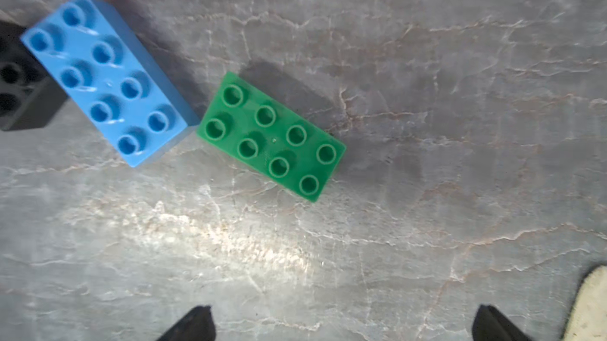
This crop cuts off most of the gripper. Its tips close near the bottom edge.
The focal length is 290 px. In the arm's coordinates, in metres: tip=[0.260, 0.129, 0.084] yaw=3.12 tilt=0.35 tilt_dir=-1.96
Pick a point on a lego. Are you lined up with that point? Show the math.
Lego: pixel (93, 54)
Going straight down, the gripper lands at: (326, 235)
Gap right in the image ≈ -0.099 m
Gap up in the image ≈ 0.087 m
Image right, in the arm's axes = (cos(yaw), sin(yaw)) = (cos(3.12), sin(3.12)) = (-1.000, 0.022)
Image up, in the arm's axes = (-sin(yaw), cos(yaw)) = (-0.022, -1.000)
Move = gap right × image right + gap up × image up = -0.099 × (-1.000, 0.022) + 0.087 × (-0.022, -1.000) = (0.097, -0.089) m
Target = tip + move = (0.260, 0.129) + (0.097, -0.089) = (0.357, 0.040) m
Length of the move = √(0.097² + (-0.089)²) = 0.132 m
Lined up (within 0.02 m)? 0.132 ≥ 0.02, so no
